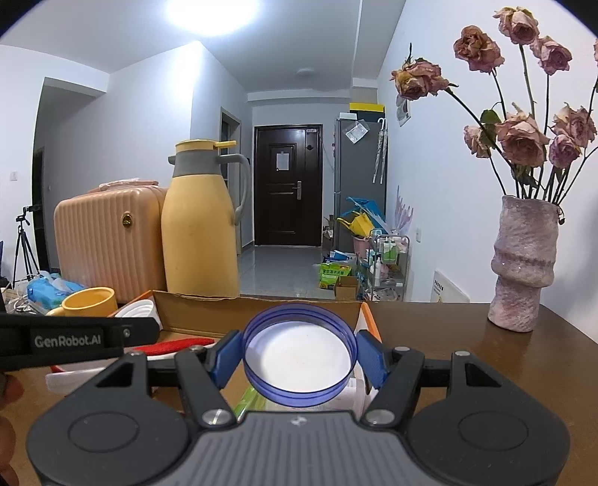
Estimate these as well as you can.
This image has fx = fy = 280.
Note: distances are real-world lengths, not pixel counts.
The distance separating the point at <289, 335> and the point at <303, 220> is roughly 14.9 feet.
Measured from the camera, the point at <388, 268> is 6.4 feet away.
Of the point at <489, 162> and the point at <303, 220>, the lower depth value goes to the point at <489, 162>.
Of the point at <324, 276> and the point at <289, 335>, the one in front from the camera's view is the point at <289, 335>.
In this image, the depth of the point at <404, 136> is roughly 6.4 feet.
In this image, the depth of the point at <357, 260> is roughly 8.6 feet.
